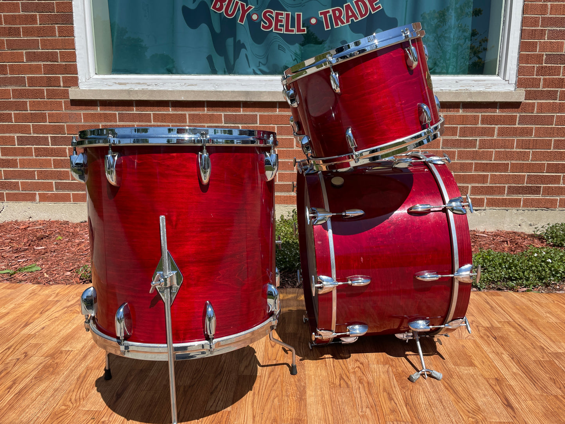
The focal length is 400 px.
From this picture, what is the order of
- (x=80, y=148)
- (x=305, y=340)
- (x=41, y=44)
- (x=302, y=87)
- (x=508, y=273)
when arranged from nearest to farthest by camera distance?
(x=80, y=148) → (x=302, y=87) → (x=305, y=340) → (x=508, y=273) → (x=41, y=44)

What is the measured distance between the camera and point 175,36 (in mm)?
3775

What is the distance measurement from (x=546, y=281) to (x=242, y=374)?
2275 mm

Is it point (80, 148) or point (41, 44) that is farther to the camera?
point (41, 44)

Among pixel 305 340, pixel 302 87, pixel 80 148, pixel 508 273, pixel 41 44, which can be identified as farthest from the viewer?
pixel 41 44

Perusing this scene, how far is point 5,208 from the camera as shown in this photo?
3863 millimetres

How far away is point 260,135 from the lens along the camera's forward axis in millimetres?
1484

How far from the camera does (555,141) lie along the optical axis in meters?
3.69

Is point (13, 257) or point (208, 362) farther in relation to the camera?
point (13, 257)

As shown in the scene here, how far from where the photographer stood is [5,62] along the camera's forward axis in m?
3.65

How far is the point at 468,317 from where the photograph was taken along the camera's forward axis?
7.97ft

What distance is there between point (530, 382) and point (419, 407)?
556mm

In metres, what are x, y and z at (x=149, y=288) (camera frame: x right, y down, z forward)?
(-0.46, 0.27, 1.40)

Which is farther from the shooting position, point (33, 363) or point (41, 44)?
point (41, 44)

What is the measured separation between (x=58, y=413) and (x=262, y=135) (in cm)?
136

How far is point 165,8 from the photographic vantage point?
3.73 metres

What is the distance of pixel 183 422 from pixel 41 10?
145 inches

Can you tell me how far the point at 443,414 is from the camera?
5.27 feet

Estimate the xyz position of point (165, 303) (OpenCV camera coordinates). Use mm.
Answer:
(-389, 304, 1340)

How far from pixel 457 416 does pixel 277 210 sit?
2.50m

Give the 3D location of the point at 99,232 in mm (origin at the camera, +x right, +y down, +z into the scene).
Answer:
(-662, 73, 1464)

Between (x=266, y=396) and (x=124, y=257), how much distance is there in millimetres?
855

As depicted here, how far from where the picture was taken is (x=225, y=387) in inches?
71.1
